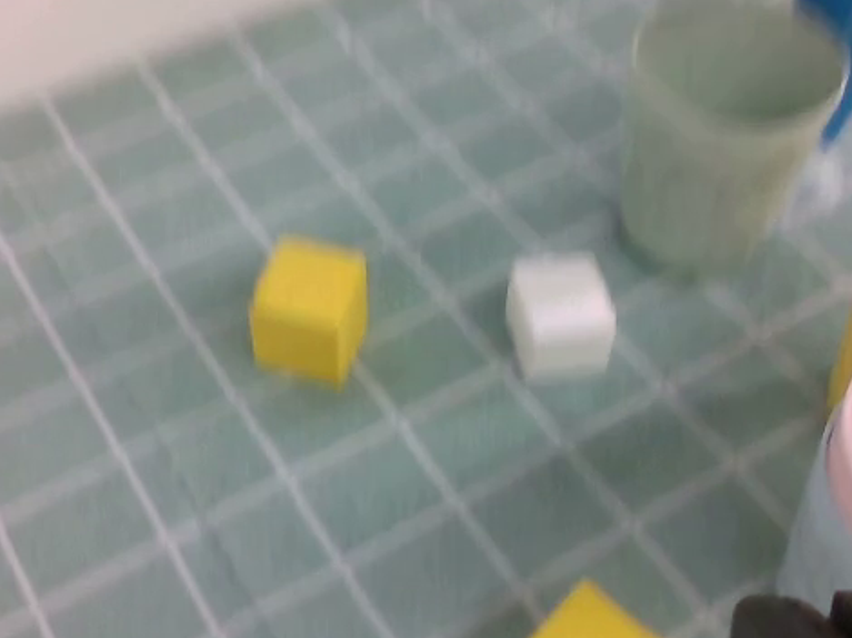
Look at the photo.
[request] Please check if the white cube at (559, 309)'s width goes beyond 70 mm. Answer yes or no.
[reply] no
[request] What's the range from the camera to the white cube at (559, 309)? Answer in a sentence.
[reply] In camera coordinates, the white cube at (559, 309) has a depth of 42.0 cm.
